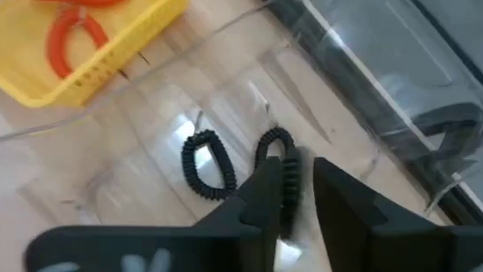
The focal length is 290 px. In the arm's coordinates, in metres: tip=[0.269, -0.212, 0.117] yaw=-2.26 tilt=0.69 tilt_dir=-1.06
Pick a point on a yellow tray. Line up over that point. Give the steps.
Yellow tray: pixel (20, 18)
Going straight down, the gripper lands at: (235, 184)
Error right in the picture ≈ -0.167 m
Error up in the picture ≈ 0.118 m
Picture right, in the arm's axes = (cos(yaw), sin(yaw)) = (cos(-2.26), sin(-2.26)) = (-0.636, -0.772)
Picture up, in the arm's axes = (-sin(yaw), cos(yaw)) = (0.772, -0.636)
Move = error right · picture right + error up · picture up = -0.167 · (-0.636, -0.772) + 0.118 · (0.772, -0.636) = (0.197, 0.054) m
Goal = tip + move = (0.269, -0.212) + (0.197, 0.054) = (0.466, -0.158) m
Length of the move = √(0.197² + 0.054²) = 0.204 m
Already lined up (within 0.02 m)? 0.204 ≥ 0.02, so no
